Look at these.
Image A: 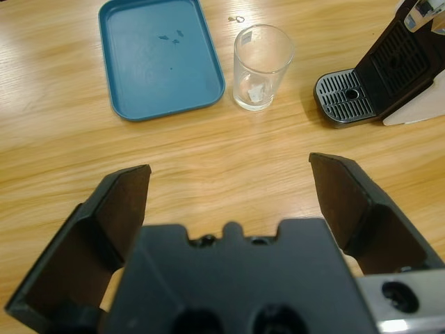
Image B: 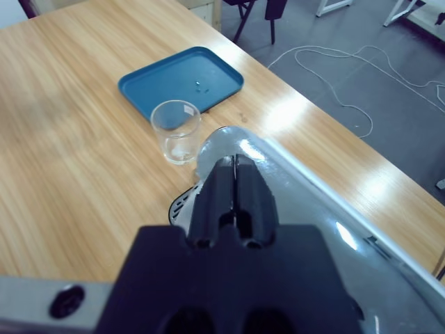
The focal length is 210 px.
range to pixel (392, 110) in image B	165.5 centimeters
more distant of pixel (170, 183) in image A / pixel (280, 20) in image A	Pixel (280, 20) in image A
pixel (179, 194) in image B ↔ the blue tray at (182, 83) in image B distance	25.9 centimeters
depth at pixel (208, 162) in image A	29.6 centimeters
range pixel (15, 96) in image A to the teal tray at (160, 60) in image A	23.1 centimeters
